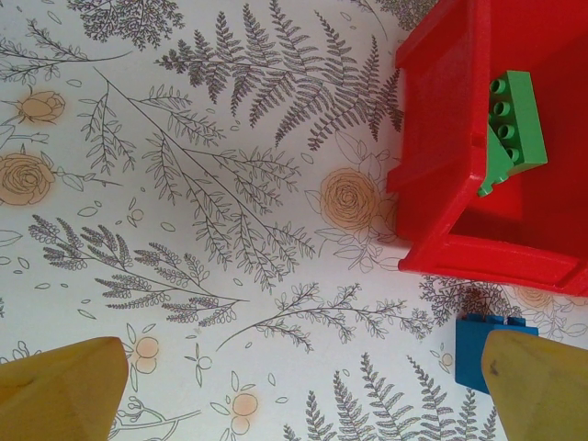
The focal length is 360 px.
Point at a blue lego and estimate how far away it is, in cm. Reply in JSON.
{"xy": [472, 330], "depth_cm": 21.3}
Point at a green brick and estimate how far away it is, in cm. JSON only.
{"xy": [515, 123], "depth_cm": 22.7}
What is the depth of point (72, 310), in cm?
17.2
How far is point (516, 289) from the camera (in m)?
0.245
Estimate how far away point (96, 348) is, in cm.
8.4
